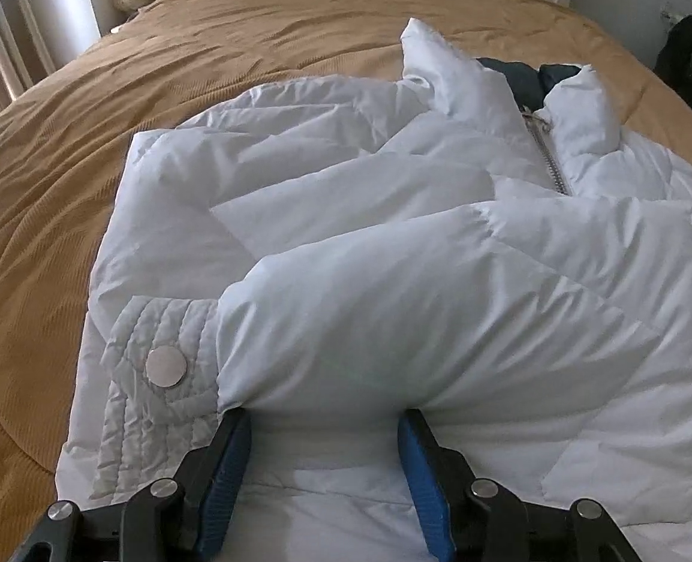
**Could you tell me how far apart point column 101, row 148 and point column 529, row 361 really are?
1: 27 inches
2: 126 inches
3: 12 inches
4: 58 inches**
3

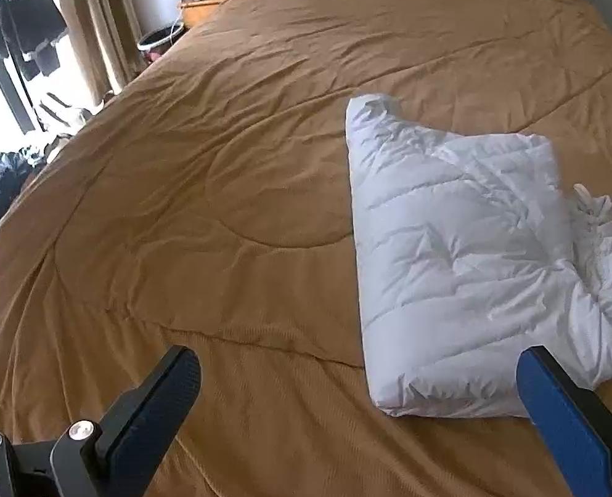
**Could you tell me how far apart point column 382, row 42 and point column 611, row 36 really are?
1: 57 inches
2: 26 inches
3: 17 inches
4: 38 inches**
4

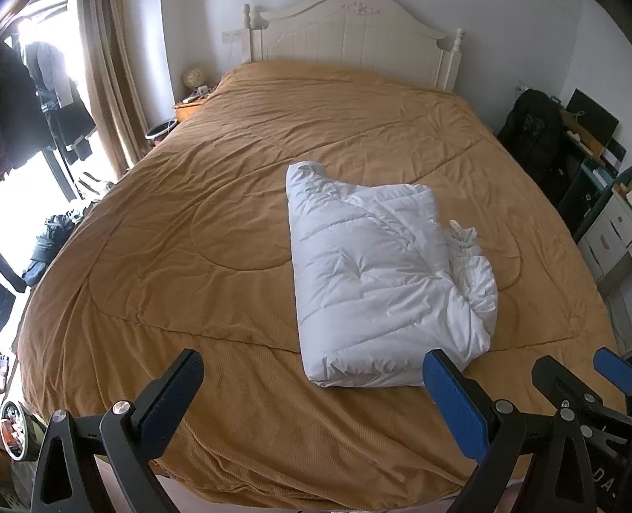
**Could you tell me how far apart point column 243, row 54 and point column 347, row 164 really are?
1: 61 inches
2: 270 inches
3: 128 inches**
1

